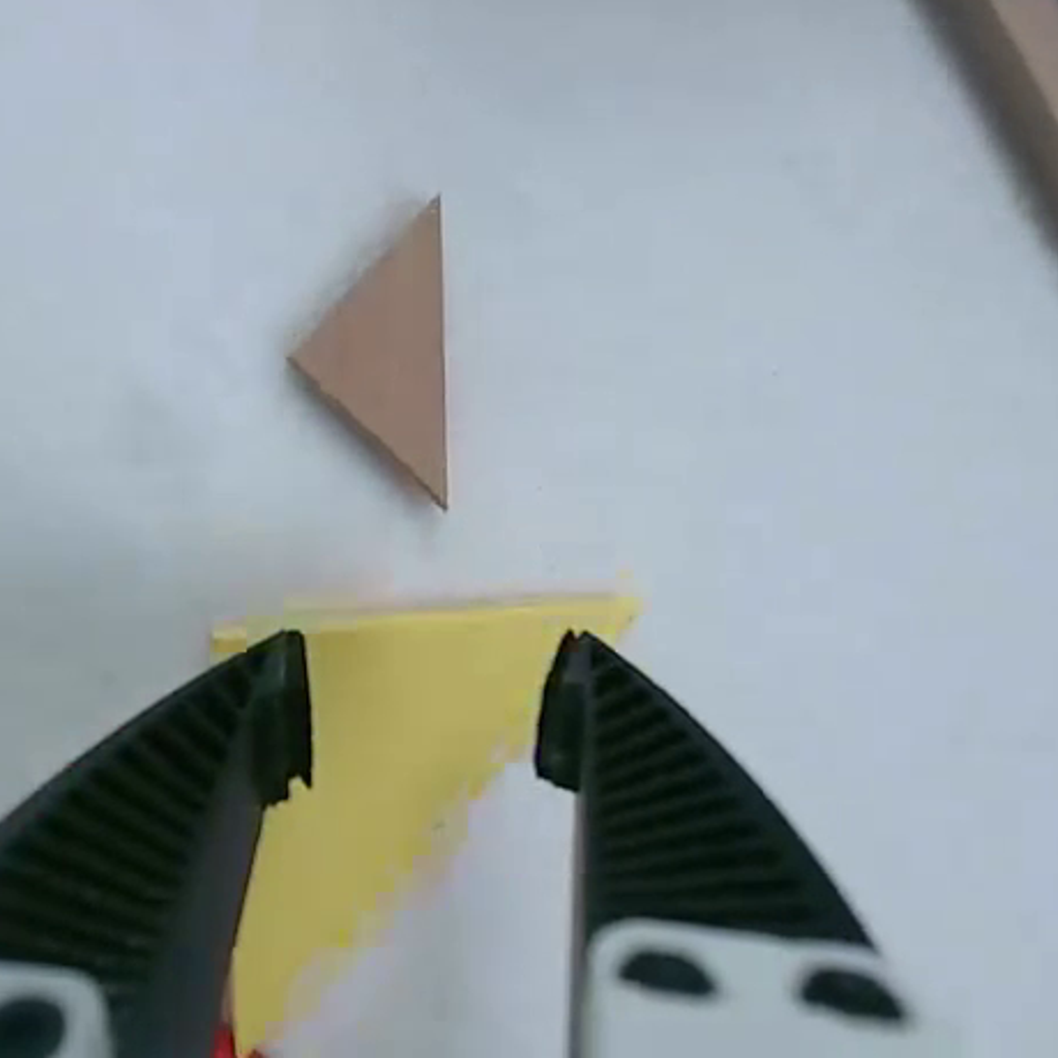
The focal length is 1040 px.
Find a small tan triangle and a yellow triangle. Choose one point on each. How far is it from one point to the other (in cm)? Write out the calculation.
Small tan triangle: at (393, 365), depth: about 16.2 cm
Yellow triangle: at (393, 747), depth: about 16.7 cm
Difference across the image: about 6.1 cm
Depth difference = 16.7 - 16.2 = 0.5 cm
Straight-line distance = sqrt(difference across the image^2 + depth difference^2) = sqrt(6.1^2 + 0.5^2) = 6.1 cm
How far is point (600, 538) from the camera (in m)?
0.170
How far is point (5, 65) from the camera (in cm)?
16.6
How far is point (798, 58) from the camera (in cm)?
16.5
